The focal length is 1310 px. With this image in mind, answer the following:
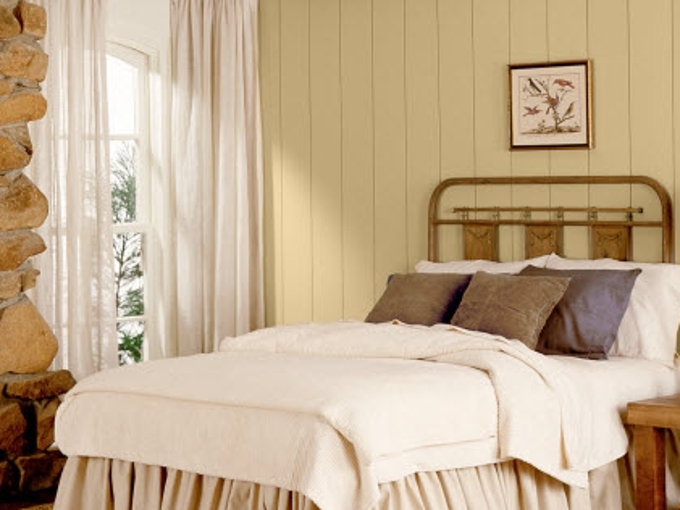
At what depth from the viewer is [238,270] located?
6.86 m

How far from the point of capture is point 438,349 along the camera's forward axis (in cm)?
468

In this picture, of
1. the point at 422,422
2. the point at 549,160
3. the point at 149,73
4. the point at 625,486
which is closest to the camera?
the point at 422,422

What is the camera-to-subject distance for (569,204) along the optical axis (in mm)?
5768

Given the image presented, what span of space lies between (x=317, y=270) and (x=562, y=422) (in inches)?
96.8

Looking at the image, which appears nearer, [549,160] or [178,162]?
[549,160]

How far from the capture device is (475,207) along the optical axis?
610 centimetres

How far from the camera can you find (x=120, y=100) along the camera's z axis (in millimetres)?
6785

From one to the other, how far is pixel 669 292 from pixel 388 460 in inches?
68.7

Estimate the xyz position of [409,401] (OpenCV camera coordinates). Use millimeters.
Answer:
(220, 462, 4136)

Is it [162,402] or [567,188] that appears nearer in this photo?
[162,402]

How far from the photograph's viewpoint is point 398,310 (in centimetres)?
548

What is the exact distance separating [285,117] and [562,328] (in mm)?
2303

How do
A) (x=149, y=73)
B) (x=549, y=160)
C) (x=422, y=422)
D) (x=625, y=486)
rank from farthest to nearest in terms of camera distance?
(x=149, y=73)
(x=549, y=160)
(x=625, y=486)
(x=422, y=422)

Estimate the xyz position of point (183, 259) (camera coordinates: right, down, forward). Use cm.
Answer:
(-82, 2, 691)

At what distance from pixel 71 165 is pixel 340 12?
5.05 feet

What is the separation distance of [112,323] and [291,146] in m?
1.30

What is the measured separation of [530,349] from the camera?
16.0 ft

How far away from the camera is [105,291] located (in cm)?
641

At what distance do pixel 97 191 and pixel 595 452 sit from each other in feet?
9.47

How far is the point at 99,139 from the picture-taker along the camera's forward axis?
6379 mm

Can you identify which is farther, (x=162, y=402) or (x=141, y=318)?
(x=141, y=318)

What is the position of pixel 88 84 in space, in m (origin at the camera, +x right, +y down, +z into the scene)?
(-1.22, -0.83, 6.36)
